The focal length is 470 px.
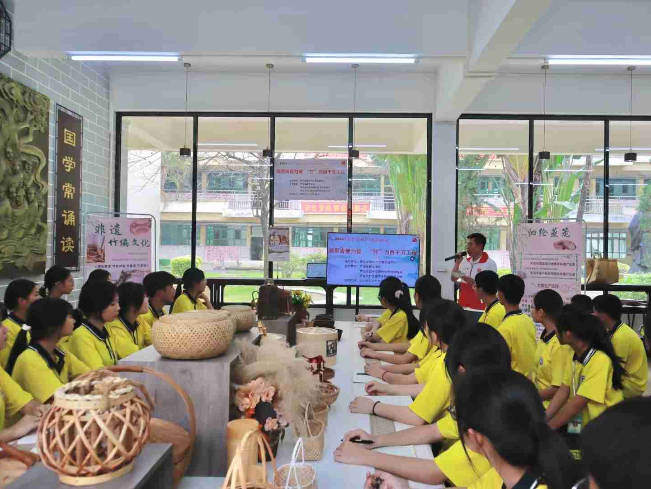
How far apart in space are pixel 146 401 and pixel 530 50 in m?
3.94

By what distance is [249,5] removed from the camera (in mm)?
3931

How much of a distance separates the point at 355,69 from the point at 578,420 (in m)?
4.52

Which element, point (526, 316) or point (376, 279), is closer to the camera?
point (526, 316)

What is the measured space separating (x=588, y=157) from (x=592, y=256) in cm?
124

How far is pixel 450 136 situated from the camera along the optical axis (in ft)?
18.5

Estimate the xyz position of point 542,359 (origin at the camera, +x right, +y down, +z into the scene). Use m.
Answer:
(1.35, 0.72, 2.89)

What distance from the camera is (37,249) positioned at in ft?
14.0

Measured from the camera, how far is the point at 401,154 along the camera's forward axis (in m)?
5.89

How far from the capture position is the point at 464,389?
113 centimetres

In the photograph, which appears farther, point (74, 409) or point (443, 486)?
point (443, 486)

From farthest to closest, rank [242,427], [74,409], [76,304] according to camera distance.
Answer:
[76,304], [242,427], [74,409]

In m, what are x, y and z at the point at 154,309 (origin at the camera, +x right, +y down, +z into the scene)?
(-1.39, 0.53, 3.89)

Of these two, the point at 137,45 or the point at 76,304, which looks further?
the point at 76,304

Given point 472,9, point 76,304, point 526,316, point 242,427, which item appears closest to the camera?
point 242,427

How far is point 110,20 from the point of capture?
398cm

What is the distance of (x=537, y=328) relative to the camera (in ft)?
15.0

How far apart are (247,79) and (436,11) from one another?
273cm

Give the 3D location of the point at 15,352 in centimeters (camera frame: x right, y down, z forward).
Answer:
(-147, 51, 228)

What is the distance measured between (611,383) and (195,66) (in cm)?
525

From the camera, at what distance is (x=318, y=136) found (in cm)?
593

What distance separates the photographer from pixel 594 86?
18.3 feet

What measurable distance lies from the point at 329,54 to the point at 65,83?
9.24 feet
